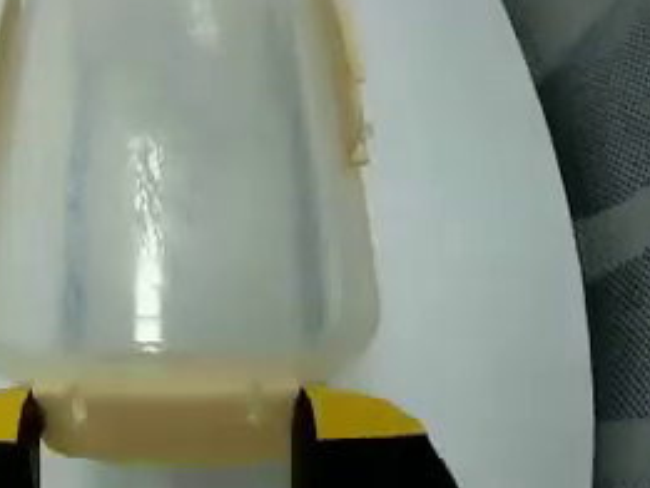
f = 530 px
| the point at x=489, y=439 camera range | 233 millimeters |
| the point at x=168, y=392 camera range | 115 millimeters |
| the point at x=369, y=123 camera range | 262 millimeters |
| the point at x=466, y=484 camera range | 227 millimeters |
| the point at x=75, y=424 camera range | 109 millimeters |
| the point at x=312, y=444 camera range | 95 millimeters |
